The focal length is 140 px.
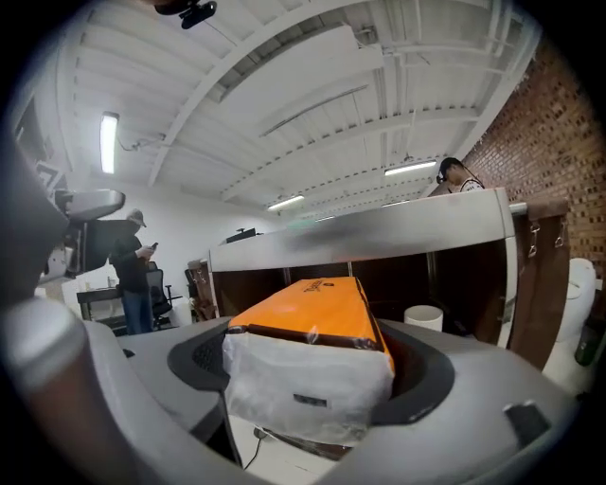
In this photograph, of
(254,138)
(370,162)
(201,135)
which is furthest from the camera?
(370,162)

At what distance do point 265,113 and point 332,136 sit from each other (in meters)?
1.346

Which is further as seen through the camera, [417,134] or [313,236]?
[417,134]

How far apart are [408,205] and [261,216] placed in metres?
5.197

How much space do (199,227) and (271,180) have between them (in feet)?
7.150

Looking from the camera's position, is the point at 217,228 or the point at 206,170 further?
the point at 217,228

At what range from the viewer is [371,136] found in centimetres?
221.4

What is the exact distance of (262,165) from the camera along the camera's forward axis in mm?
2770

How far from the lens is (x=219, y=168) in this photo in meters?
2.479

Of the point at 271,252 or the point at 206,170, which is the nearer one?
the point at 271,252

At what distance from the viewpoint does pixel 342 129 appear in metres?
2.026

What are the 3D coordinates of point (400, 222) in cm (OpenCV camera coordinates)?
(13.9, -3.1, 18.3)

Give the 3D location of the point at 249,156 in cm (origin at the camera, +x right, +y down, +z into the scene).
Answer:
(-104.9, -166.4, 239.1)

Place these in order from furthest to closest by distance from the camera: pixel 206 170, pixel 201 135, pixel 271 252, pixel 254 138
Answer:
1. pixel 206 170
2. pixel 254 138
3. pixel 201 135
4. pixel 271 252

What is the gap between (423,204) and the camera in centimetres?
16.6

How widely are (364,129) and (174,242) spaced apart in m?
4.306

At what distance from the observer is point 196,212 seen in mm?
2998

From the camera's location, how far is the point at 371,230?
0.665 ft

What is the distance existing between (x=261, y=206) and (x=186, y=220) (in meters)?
2.696

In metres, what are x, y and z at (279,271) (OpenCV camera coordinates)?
(-0.140, 0.159, 0.802)

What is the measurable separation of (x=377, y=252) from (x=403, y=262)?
18.51 inches

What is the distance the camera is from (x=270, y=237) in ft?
0.953

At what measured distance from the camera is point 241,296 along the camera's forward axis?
537 mm
